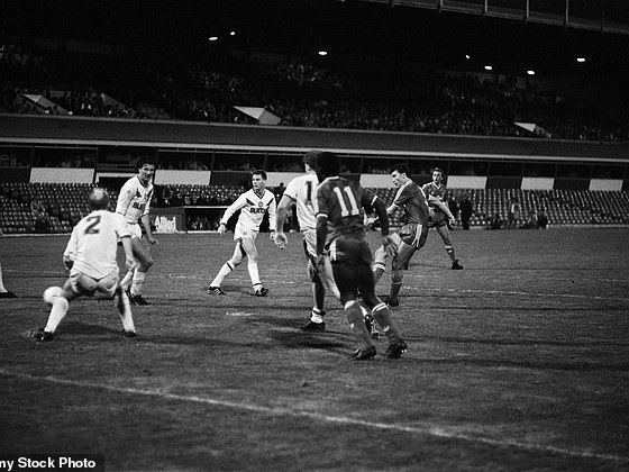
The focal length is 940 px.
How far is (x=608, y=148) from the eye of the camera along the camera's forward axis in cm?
6948

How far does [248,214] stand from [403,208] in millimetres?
2948

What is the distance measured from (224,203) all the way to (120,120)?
7792 millimetres

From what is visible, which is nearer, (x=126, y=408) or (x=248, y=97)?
(x=126, y=408)

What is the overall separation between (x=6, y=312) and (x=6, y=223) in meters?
30.6

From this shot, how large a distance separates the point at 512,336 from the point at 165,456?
683cm

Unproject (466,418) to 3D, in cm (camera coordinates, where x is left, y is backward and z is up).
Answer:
(-122, -751, -146)

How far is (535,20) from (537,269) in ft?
115

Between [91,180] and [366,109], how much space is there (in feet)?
66.0

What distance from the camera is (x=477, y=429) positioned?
715 cm

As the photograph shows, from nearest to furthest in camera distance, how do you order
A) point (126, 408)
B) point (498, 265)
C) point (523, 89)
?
point (126, 408) < point (498, 265) < point (523, 89)

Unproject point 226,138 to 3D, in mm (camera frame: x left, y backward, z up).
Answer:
(5263, -55913, 5799)

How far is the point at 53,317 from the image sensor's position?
35.7ft

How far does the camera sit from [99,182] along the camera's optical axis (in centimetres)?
5107

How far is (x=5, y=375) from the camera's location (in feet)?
29.7

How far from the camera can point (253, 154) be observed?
186 feet

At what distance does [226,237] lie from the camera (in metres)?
42.7

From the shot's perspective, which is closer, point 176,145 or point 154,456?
point 154,456

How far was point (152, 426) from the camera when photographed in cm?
714

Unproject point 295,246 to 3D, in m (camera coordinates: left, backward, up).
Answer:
(0.69, -35.09, -0.40)

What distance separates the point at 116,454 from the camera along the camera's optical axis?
6380 millimetres

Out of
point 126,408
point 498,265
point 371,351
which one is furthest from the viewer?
point 498,265

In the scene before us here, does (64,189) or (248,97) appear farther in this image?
(248,97)
